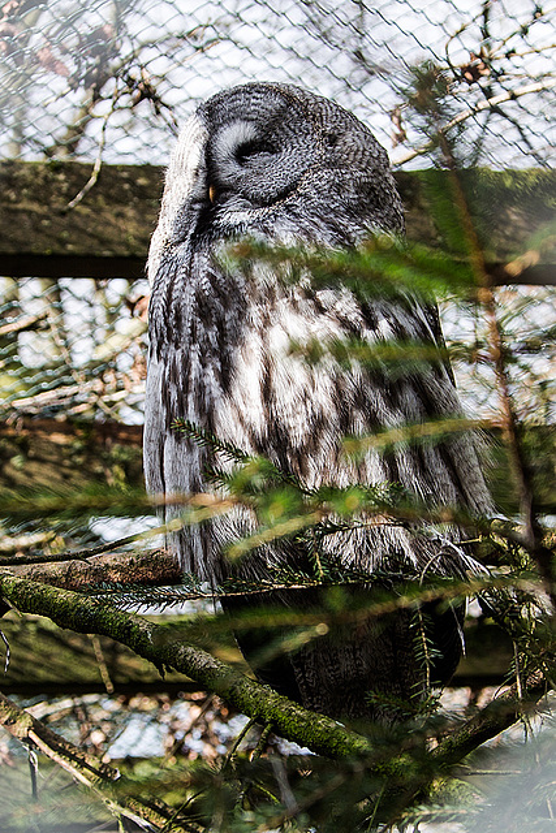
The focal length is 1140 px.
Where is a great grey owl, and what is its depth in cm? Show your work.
Position in the image: (291, 396)
Edges: (233, 89), (374, 713)
Size in the image = sqrt((374 - 233)^2 + (713 - 89)^2) = 640 px
Actual size ≈ 58.0 cm
Depth = focal length * actual size / size in the image = 1140 * 58.0 / 640 = 103.3 cm
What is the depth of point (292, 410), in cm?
98.6
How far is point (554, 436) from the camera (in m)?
0.629
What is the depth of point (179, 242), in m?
1.103
